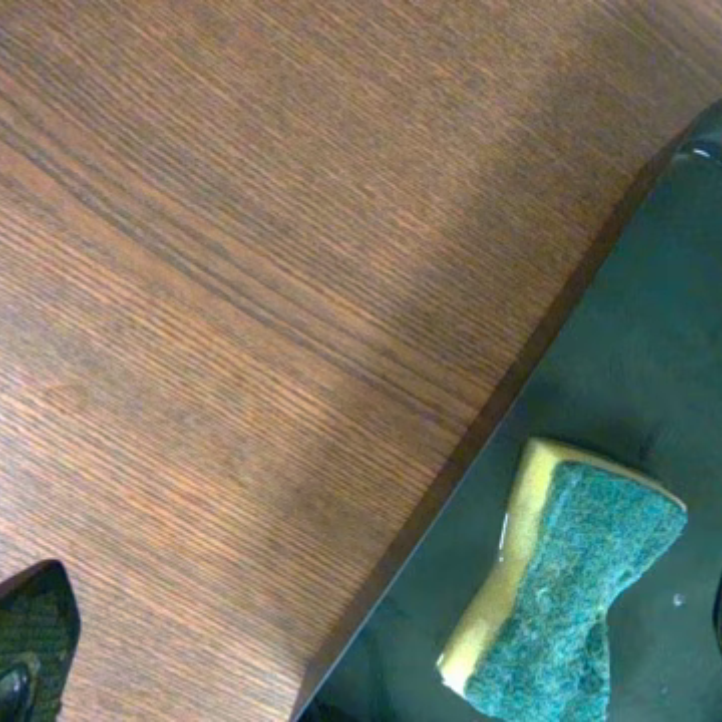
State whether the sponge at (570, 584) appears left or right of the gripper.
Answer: Looks like right.
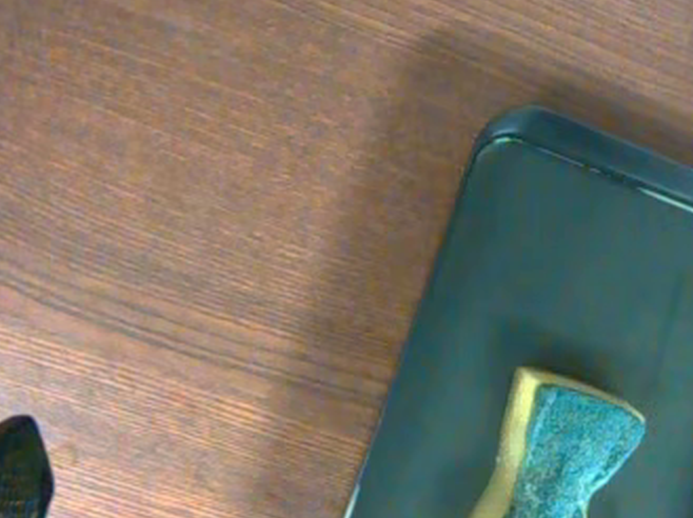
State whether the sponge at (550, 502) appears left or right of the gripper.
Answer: Looks like right.
